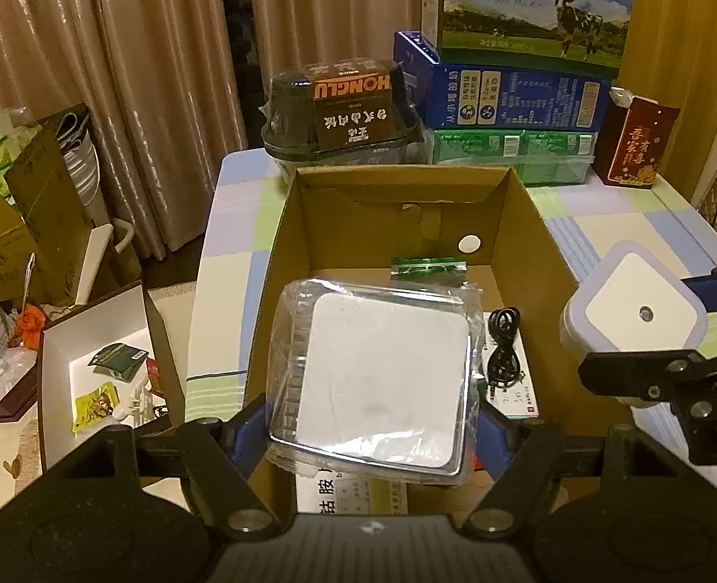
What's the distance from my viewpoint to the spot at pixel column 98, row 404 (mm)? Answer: 636 millimeters.
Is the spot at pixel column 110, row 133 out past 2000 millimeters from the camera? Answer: No.
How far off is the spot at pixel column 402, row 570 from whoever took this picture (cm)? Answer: Roughly 4.9 centimeters.
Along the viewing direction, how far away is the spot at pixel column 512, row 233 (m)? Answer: Close to 0.382 meters.
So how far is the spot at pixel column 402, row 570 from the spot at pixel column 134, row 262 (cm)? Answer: Approximately 168.3 centimeters.
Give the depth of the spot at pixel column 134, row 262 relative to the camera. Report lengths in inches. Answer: Looks like 57.7 inches.
